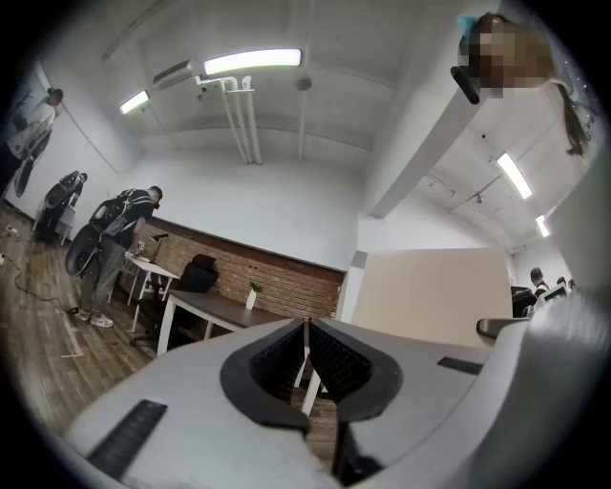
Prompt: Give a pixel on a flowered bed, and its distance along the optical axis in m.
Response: I can't see the flowered bed here.

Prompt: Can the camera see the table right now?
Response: Yes

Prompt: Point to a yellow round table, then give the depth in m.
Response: This photo doesn't show any yellow round table.

